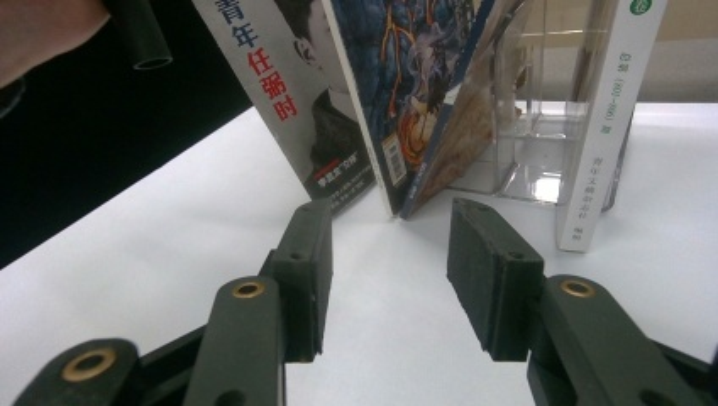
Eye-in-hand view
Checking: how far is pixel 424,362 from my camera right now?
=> About 207 millimetres.
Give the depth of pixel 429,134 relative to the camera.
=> About 318 millimetres.
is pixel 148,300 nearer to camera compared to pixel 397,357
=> Nope.
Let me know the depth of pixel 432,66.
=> About 307 millimetres.
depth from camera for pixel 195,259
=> About 332 millimetres.
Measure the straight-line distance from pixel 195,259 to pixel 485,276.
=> About 311 millimetres.
